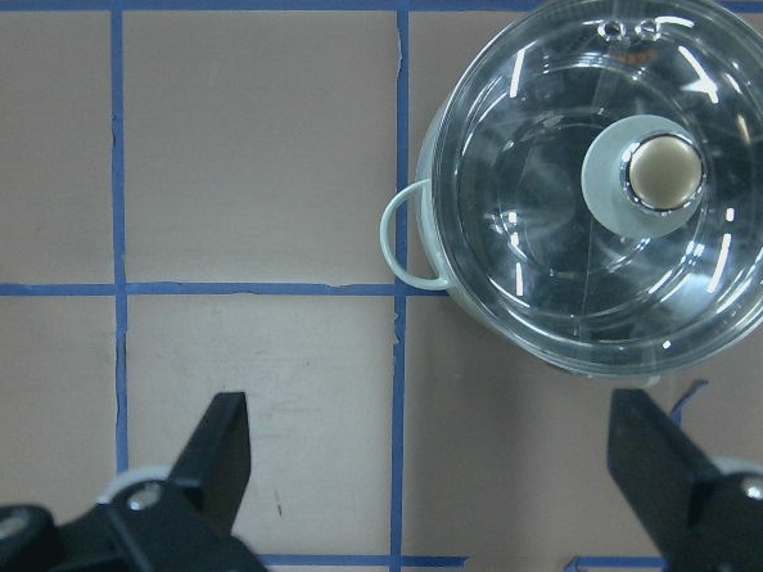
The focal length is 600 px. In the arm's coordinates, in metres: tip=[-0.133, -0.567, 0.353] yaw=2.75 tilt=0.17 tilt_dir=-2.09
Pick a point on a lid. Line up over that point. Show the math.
Lid: at (609, 180)
Going straight down, the gripper lands at: (399, 290)
Error right in the picture ~ 0.112 m
Error up in the picture ~ 0.074 m
Picture right, in the arm's axes = (cos(yaw), sin(yaw)) = (cos(2.75), sin(2.75)) = (-0.924, 0.382)
Picture up, in the arm's axes = (-sin(yaw), cos(yaw)) = (-0.382, -0.924)
Move = error right * picture right + error up * picture up = 0.112 * (-0.924, 0.382) + 0.074 * (-0.382, -0.924) = (-0.132, -0.026) m
Target = tip + move = (-0.133, -0.567) + (-0.132, -0.026) = (-0.265, -0.593) m
Distance to move = sqrt((-0.132)**2 + (-0.026)**2) = 0.135 m
Already lined up (within 0.02 m)? 0.135 >= 0.02, so no
